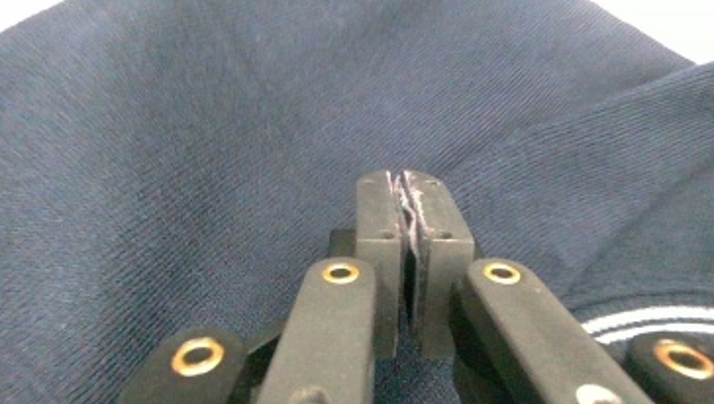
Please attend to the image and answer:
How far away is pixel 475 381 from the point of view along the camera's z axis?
0.070 metres

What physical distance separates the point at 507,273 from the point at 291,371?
0.040 meters

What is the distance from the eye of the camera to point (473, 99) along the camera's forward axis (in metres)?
0.156

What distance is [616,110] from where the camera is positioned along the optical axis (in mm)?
113

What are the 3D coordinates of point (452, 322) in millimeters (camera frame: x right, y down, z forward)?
(18, 23, 80)

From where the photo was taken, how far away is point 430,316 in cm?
8.2

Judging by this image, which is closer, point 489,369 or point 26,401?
point 489,369

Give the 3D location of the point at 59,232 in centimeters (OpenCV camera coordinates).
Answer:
(-7.2, 0.7, 10.4)

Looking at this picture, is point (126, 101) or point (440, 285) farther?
point (126, 101)

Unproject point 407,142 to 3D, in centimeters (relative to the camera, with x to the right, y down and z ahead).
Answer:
(1.7, -2.1, 14.6)

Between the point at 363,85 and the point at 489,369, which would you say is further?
the point at 363,85

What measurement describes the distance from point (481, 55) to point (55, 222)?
0.151 meters

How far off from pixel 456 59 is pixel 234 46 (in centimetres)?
8.6

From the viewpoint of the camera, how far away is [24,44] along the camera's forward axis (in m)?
0.143

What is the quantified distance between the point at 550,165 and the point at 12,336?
5.84 inches

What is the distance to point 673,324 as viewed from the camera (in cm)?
9.6

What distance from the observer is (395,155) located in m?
0.142

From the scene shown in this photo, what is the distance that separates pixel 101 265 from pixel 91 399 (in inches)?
1.21

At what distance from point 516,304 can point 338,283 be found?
0.092 ft

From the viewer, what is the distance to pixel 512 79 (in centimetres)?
15.9

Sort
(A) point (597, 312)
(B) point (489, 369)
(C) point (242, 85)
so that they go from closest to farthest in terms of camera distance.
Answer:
(B) point (489, 369) → (A) point (597, 312) → (C) point (242, 85)

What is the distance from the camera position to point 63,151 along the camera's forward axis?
0.393 feet

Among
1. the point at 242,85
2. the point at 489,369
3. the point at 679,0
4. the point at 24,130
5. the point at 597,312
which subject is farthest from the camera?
the point at 679,0
